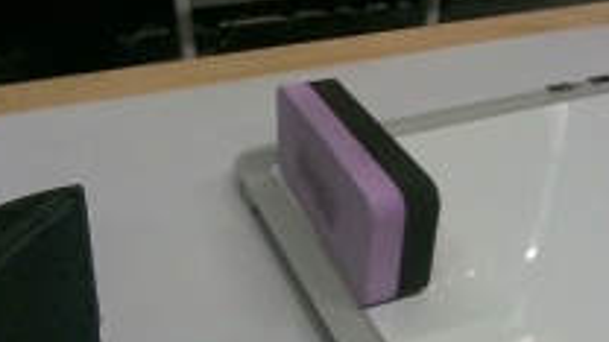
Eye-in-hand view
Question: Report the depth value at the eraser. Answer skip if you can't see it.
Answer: The range from the camera to the eraser is 22.9 cm.

